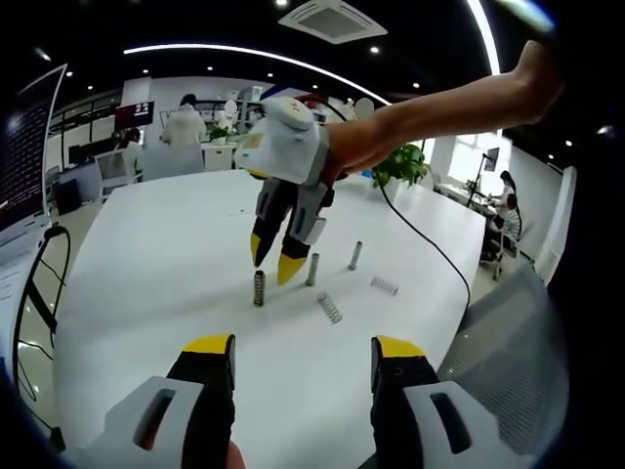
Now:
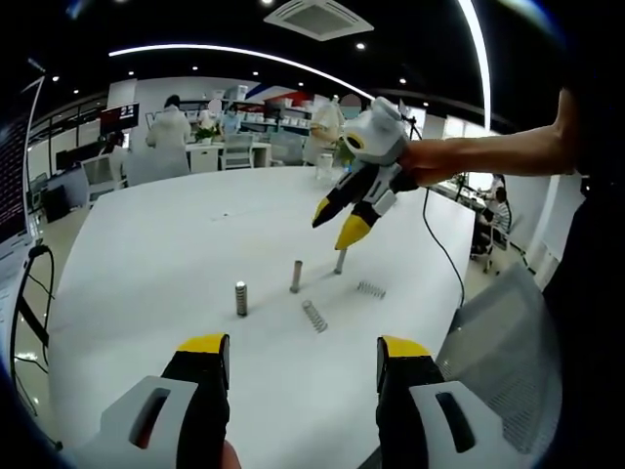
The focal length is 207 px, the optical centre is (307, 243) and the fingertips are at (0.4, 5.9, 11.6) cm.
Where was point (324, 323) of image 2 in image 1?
[339, 315]
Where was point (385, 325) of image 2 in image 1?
[394, 321]
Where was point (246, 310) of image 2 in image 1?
[263, 299]
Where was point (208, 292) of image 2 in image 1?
[223, 282]
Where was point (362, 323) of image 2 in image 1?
[375, 317]
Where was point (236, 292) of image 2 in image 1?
[255, 280]
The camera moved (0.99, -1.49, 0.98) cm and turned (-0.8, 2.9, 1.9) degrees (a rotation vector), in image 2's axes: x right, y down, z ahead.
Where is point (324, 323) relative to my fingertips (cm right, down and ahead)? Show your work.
In image 1: (339, 315)
Lens distortion: small
With the camera's turn undone = (339, 315) rotated by (0.8, -2.9, -1.9) degrees = (331, 310)
Shift in y = 310 - 323 = -13 px
Pixels from centre = 310 - 243 = 67 px
Depth = (focal length * move down - pixels from centre * move ahead) / shift = (207 * (-1.49) - 67 * 0.98) / (-13) = (-308.43 - 65.66) / (-13) = -374.09 / (-13) = 28.8 cm
Right of the camera ≈ 2.5 cm
Down from the camera ≈ 11.8 cm
Offset = (right, down, depth) - fingertips = (2.5, 11.8, 28.8) - (0.4, 5.9, 11.6) = (2.1, 5.9, 17.2) cm
Between the fingers? no
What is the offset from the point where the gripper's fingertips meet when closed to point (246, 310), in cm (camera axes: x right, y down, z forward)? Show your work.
In image 1: (263, 299)
Lens distortion: too large to triangulate
Depth by eye ≈ 27.4 cm
Right of the camera ≈ -8.6 cm
Down from the camera ≈ 9.4 cm
Offset = (right, down, depth) - fingertips = (-8.6, 9.4, 27.4) - (0.4, 5.9, 11.6) = (-9.0, 3.5, 15.8) cm
Between the fingers? no
